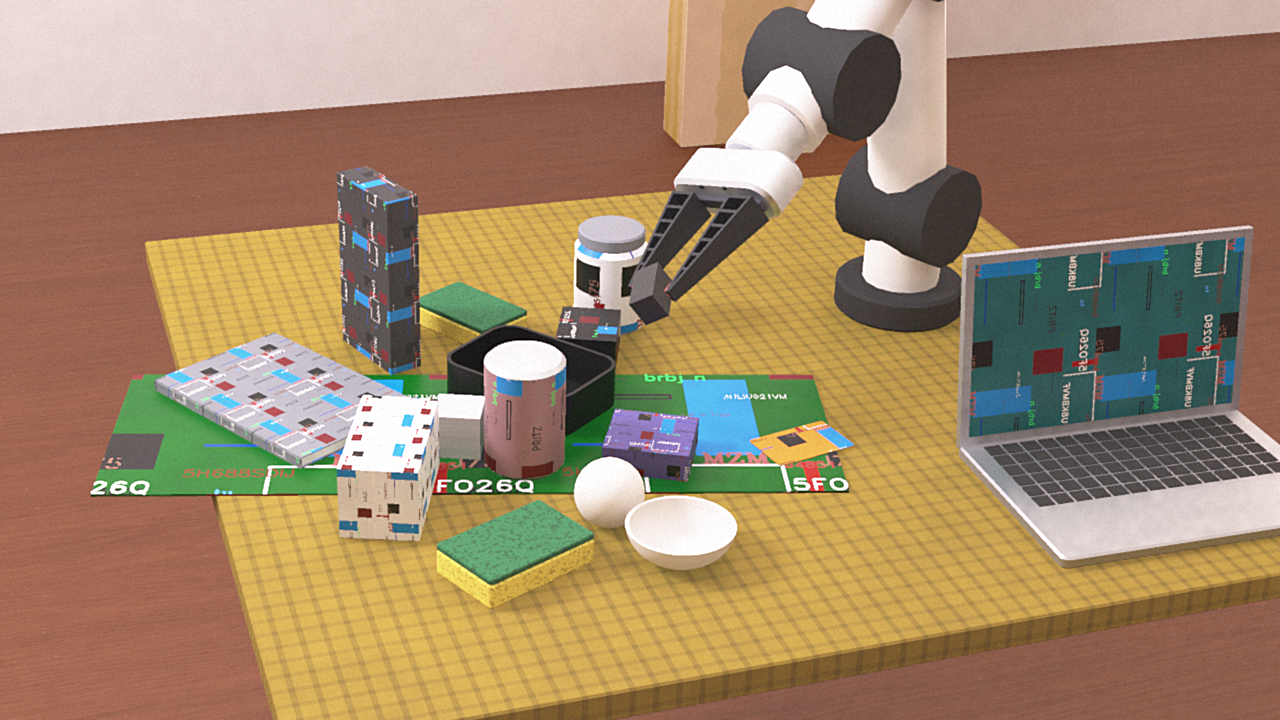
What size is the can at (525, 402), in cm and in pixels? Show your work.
Real size ≈ 12.6 cm
Opposite edges: (525, 341), (525, 480)
Size in pixels = 480 - 341 = 139 px
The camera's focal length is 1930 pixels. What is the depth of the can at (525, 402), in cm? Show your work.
Distance from the camera = focal length · real size / size in pixels = 1930 · 12.6 / 139 = 174.9 cm
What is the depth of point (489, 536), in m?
1.628
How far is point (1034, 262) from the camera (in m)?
1.796
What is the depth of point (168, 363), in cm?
338.4
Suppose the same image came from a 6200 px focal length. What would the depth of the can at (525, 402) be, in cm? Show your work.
Distance from the camera = focal length · real size / size in pixels = 6200 · 12.6 / 139 = 562.0 cm
